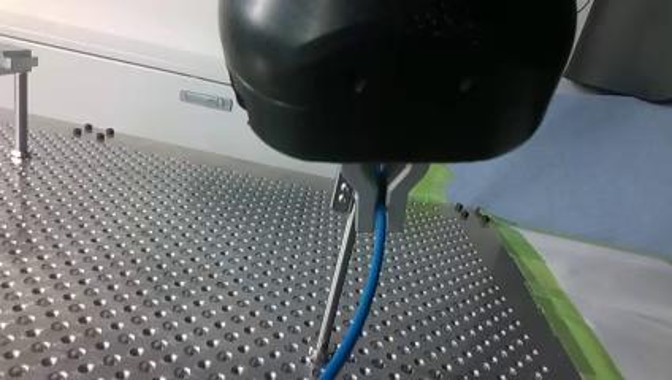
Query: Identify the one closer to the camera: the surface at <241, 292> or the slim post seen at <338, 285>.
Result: slim post seen at <338, 285>
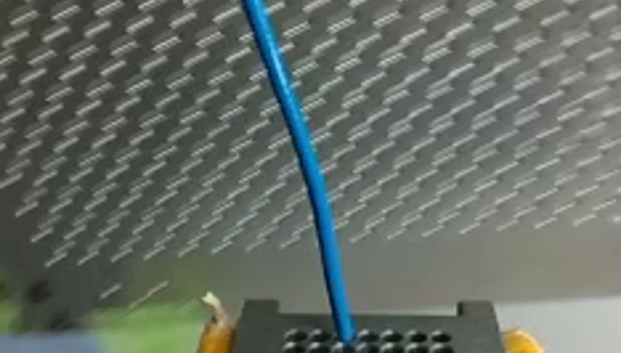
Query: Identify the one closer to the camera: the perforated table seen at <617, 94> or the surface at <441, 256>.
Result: perforated table seen at <617, 94>
